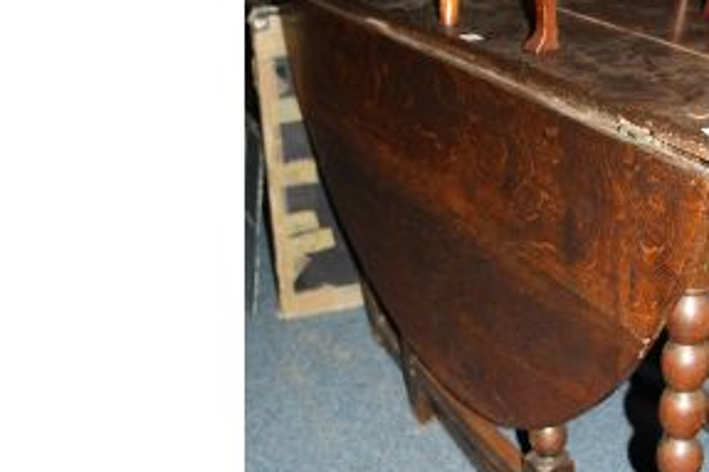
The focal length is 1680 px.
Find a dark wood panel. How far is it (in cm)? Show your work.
Location: (500, 218)
Edges: (287, 30), (648, 342)
Size in pixels = sqrt((648 - 287)^2 + (342 - 30)^2) = 477 px
True size: about 63.2 cm
Depth = focal length * true size / size in pixels = 1680 * 63.2 / 477 = 222.6 cm
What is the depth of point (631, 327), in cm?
198.7
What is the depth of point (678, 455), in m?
2.104
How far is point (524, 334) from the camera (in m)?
2.216
